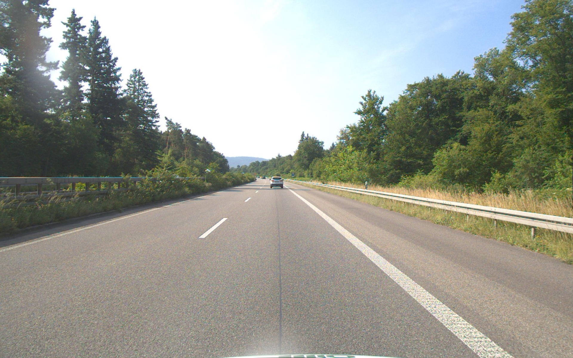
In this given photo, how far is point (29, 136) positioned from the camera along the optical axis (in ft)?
204

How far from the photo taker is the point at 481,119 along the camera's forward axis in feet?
182

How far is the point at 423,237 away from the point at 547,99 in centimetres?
3700

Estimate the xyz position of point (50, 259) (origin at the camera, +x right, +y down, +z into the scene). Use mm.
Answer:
(-4444, 1475, 8906)

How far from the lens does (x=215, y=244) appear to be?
11.2m

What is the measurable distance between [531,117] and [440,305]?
58.8 metres

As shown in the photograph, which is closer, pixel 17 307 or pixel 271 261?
pixel 17 307

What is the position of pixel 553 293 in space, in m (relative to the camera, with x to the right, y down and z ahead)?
(3.62, 1.54, 6.65)

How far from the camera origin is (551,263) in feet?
29.9

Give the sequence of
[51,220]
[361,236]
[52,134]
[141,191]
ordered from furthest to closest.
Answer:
[52,134] > [141,191] > [51,220] > [361,236]

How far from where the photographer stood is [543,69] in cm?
4423

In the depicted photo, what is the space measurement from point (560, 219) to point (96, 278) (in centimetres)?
951

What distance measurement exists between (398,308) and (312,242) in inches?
230

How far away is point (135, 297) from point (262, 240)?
18.9 feet

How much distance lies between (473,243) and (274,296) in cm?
712

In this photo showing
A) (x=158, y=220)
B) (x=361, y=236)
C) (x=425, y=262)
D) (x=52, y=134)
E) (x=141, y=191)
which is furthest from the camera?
(x=52, y=134)

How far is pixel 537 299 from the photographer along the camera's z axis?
6357 millimetres

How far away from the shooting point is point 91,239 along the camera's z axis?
38.6ft

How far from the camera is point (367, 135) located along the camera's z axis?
76261 millimetres

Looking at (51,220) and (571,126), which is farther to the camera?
(571,126)

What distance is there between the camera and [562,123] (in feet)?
149

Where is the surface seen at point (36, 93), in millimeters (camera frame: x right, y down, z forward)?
(-30056, -9325, 56914)

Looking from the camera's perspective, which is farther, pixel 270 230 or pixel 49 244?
pixel 270 230
